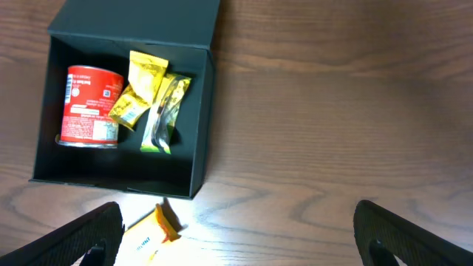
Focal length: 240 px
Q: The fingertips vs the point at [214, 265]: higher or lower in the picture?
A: Higher
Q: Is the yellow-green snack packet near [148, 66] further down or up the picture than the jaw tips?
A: Up
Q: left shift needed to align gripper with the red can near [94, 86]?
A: Yes
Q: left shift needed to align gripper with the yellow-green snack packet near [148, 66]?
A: Yes
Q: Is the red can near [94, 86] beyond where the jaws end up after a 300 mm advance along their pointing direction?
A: No
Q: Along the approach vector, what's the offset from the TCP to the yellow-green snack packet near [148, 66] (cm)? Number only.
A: 25.6
